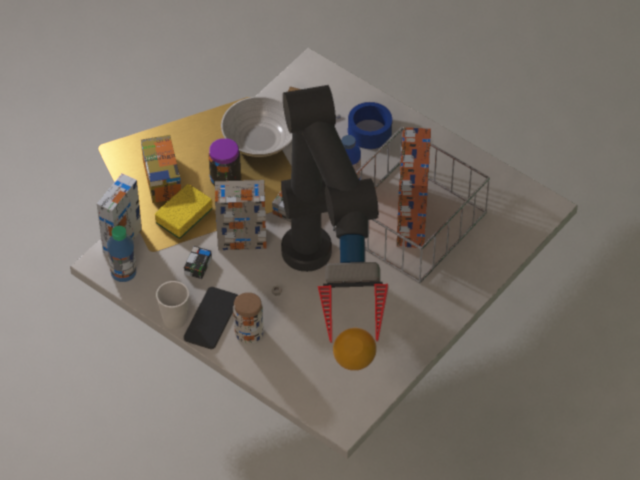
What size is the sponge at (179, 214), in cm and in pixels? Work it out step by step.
Real span ≈ 11.8 cm
Edge pixels: (165, 228), (203, 193)
Span in pixels = sqrt((203 - 165)^2 + (228 - 193)^2) = 52 px
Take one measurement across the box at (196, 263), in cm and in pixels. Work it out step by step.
Real span ≈ 6.7 cm
Edge pixels: (191, 276), (203, 249)
Span in pixels = sqrt((203 - 191)^2 + (276 - 249)^2) = 30 px
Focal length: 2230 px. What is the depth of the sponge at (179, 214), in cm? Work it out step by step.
Depth = focal length * real span / span in pixels = 2230 * 11.8 / 52 = 506.0 cm
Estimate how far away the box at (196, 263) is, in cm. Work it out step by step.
Depth = focal length * real span / span in pixels = 2230 * 6.7 / 30 = 498.0 cm
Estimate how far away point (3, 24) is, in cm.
617.2
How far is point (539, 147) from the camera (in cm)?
589.5
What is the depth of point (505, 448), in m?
5.317
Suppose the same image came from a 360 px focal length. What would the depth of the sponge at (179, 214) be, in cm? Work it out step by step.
Depth = focal length * real span / span in pixels = 360 * 11.8 / 52 = 81.7 cm
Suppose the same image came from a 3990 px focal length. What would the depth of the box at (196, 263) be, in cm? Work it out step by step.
Depth = focal length * real span / span in pixels = 3990 * 6.7 / 30 = 891.1 cm
